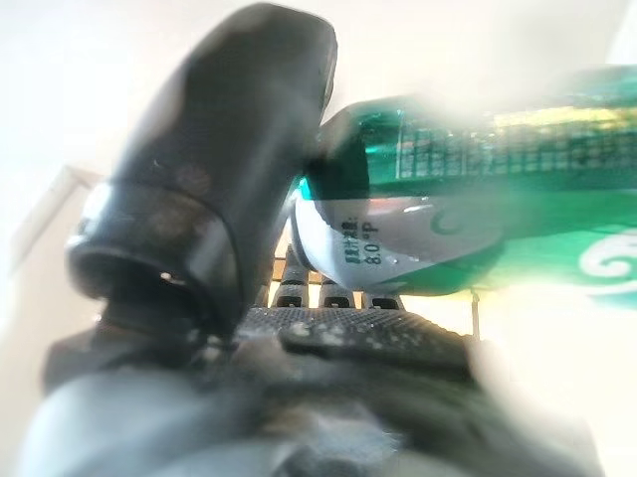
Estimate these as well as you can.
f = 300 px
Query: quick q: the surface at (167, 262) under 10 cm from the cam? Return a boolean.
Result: true
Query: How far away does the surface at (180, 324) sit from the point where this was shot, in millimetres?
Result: 57 mm
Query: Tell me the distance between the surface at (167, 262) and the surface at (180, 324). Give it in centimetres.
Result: 1.5 cm
